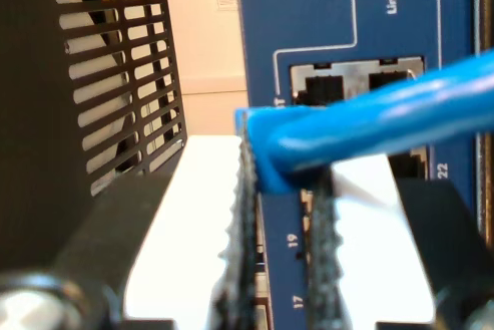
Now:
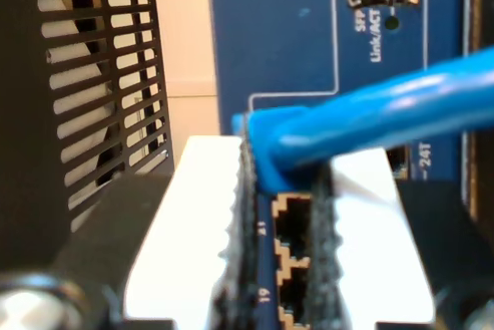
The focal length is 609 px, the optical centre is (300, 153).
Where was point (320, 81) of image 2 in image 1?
[339, 35]
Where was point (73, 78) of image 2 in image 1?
[91, 69]
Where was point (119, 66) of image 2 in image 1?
[134, 57]
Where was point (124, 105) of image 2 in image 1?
[140, 95]
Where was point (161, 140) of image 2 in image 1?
[176, 130]
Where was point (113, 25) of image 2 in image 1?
[126, 17]
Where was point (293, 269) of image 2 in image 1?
hidden
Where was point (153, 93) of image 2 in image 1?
[167, 84]
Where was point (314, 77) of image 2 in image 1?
[333, 31]
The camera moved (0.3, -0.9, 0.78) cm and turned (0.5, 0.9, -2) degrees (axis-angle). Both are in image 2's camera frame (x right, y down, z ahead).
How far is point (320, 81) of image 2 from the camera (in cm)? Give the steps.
Match in image 1: (339, 35)
Lens distortion: small
With the camera's turn undone = (339, 35) rotated by (-0.5, -0.9, 2) degrees = (333, 42)
Parallax in y = 42 − 81 = -39 px
Pixels from centre = 42 − 153 = -111 px
Depth = (focal length × move down − pixels from centre × move ahead) ÷ parallax = (609 × (-0.9) − (-111) × 0.78) ÷ (-39) = (-548.1 − (-86.58)) ÷ (-39) = -461.52 ÷ (-39) = 11.8 cm
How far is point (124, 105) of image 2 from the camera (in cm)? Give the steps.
Match in image 1: (140, 95)
Lens distortion: small
With the camera's turn undone = (140, 95) rotated by (-0.5, -0.9, 2) degrees = (132, 94)
Parallax in y = 94 − 105 = -11 px
Pixels from centre = 94 − 153 = -59 px
Depth = (focal length × move down − pixels from centre × move ahead) ÷ parallax = (609 × (-0.9) − (-59) × 0.78) ÷ (-11) = (-548.1 − (-46.02)) ÷ (-11) = -502.08 ÷ (-11) = 45.6 cm
